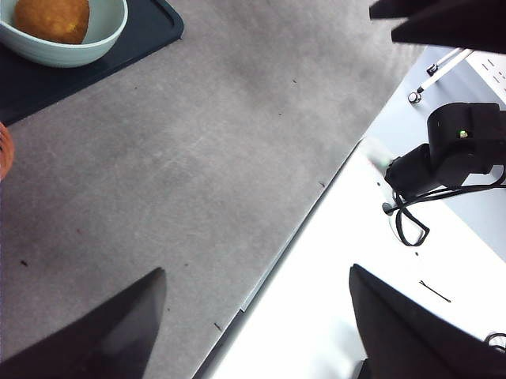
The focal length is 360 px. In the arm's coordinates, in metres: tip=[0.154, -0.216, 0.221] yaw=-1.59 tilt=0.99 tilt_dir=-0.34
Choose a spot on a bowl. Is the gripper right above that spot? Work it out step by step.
Bowl: pixel (107, 13)
Going straight down, the gripper lands at: (146, 352)
Offset right in the picture ~ -0.095 m
Offset up in the picture ~ 0.289 m
Picture right, in the arm's axes = (cos(yaw), sin(yaw)) = (cos(-1.59), sin(-1.59)) = (-0.019, -1.000)
Picture up, in the arm's axes = (-sin(yaw), cos(yaw)) = (1.000, -0.019)
Move = offset right * picture right + offset up * picture up = -0.095 * (-0.019, -1.000) + 0.289 * (1.000, -0.019) = (0.291, 0.090) m
Target = tip + move = (0.154, -0.216) + (0.291, 0.090) = (0.445, -0.126) m
Length of the move = sqrt(0.291**2 + 0.090**2) = 0.305 m
Lined up (within 0.02 m)? 0.305 >= 0.02, so no
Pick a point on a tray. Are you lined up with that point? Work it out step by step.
Tray: pixel (30, 86)
Going straight down, the gripper lands at: (146, 352)
Offset right in the picture ~ -0.138 m
Offset up in the picture ~ 0.204 m
Picture right, in the arm's axes = (cos(yaw), sin(yaw)) = (cos(-1.59), sin(-1.59)) = (-0.019, -1.000)
Picture up, in the arm's axes = (-sin(yaw), cos(yaw)) = (1.000, -0.019)
Move = offset right * picture right + offset up * picture up = -0.138 * (-0.019, -1.000) + 0.204 * (1.000, -0.019) = (0.207, 0.134) m
Target = tip + move = (0.154, -0.216) + (0.207, 0.134) = (0.361, -0.082) m
Length of the move = sqrt(0.207**2 + 0.134**2) = 0.247 m
Lined up (within 0.02 m)? 0.247 >= 0.02, so no
